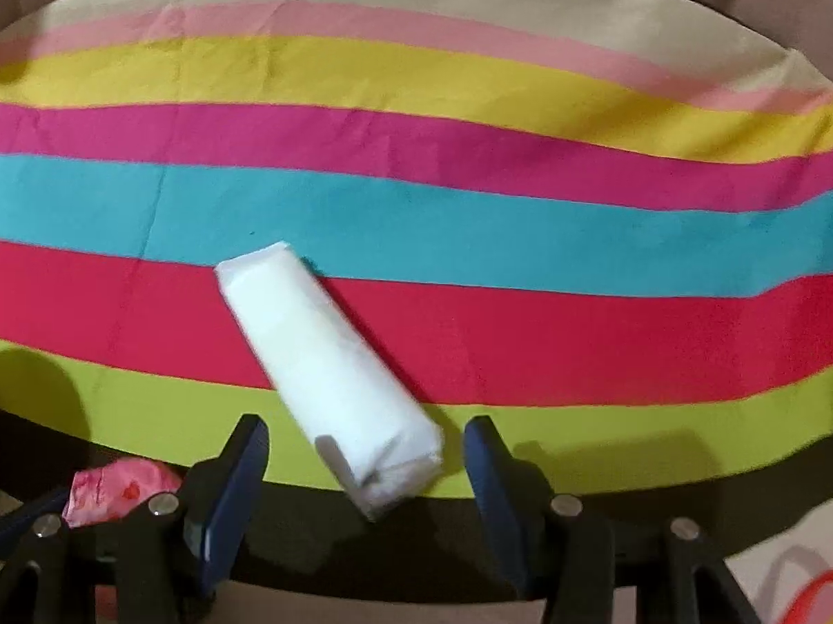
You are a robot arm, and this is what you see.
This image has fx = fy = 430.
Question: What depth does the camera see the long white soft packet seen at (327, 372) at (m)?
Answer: Maybe 0.158 m.

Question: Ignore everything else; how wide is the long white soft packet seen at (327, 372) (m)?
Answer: I'd put it at 0.041 m.

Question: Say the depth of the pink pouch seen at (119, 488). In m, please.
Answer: 0.138 m, roughly.

